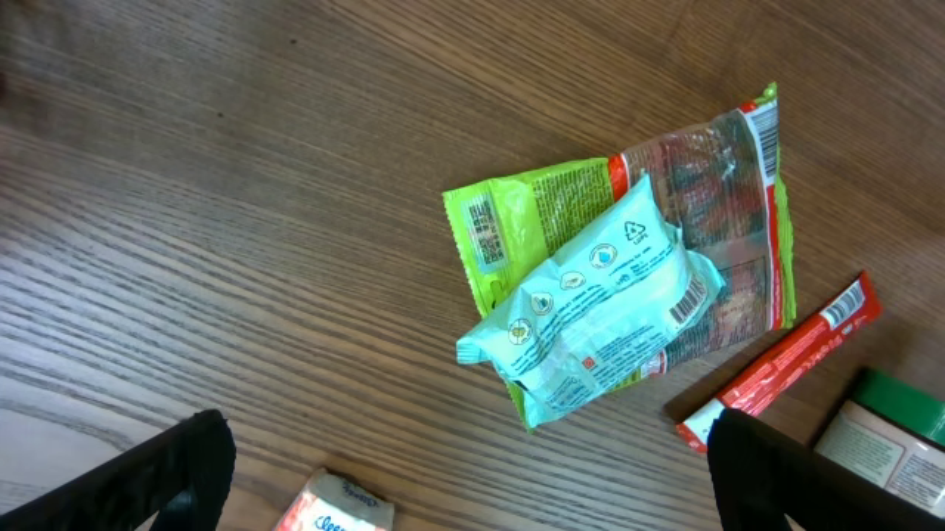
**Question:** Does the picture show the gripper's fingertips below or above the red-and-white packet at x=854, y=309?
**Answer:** In the picture, the gripper's fingertips are below the red-and-white packet at x=854, y=309.

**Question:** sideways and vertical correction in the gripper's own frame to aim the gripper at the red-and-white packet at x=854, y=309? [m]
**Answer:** You'd move 0.236 m to the right and 0.081 m down.

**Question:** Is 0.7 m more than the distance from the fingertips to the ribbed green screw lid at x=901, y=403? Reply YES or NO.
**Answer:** YES

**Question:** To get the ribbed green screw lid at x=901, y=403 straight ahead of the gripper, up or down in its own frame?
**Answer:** It's down in the gripper's frame.

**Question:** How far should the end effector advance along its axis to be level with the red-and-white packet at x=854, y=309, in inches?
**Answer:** 7.2 in from the fingertips.

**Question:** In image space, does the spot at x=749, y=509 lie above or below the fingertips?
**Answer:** The spot at x=749, y=509 appears below the fingertips in the image.

